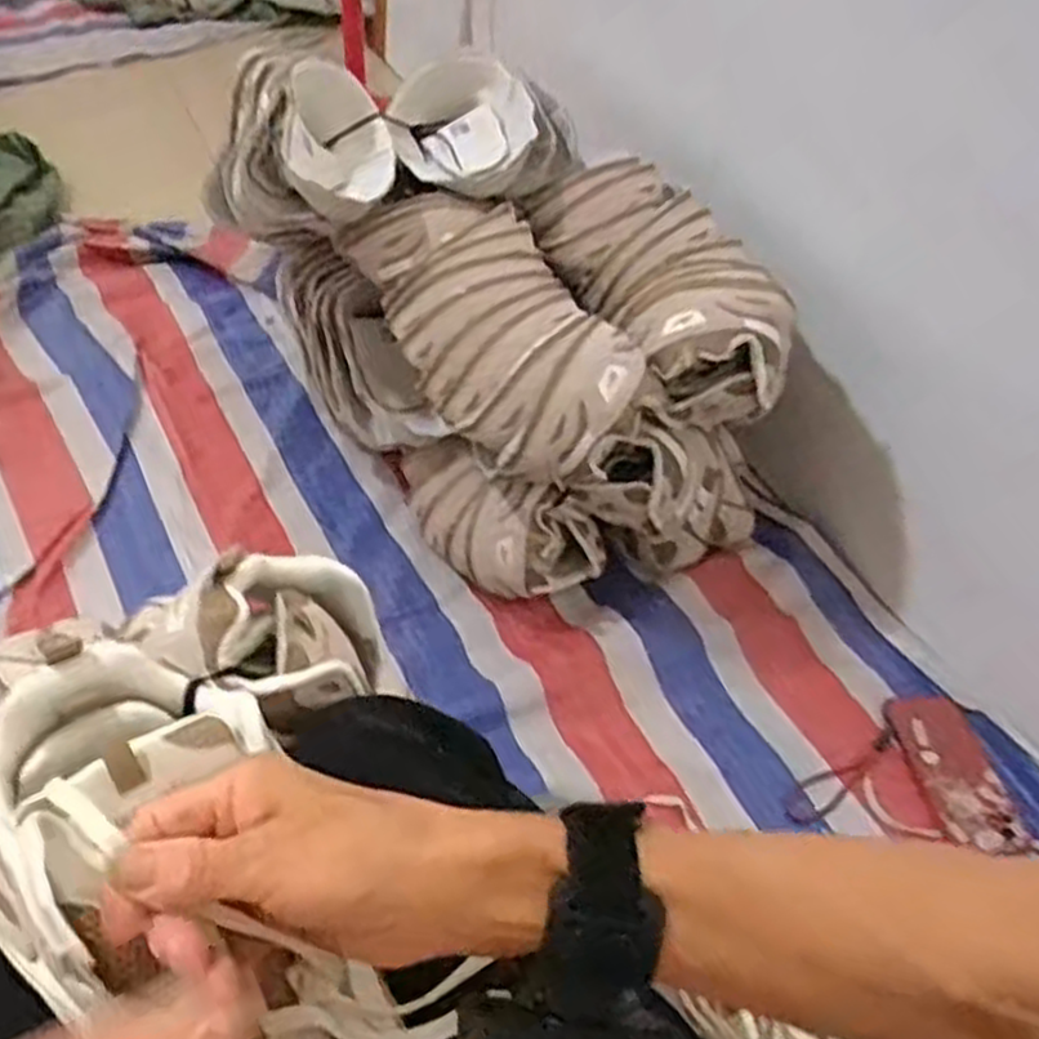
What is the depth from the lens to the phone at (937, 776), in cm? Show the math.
Opposite edges: (784, 802), (1032, 837)
Real span parallel to the image plane: about 24.0 cm
Apparent span = sqrt((1032 - 784)^2 + (837 - 802)^2) = 250 px
Focal length: about 920 px
Distance from the camera = focal length * real span / apparent span = 920 * 24.0 / 250 = 88.3 cm
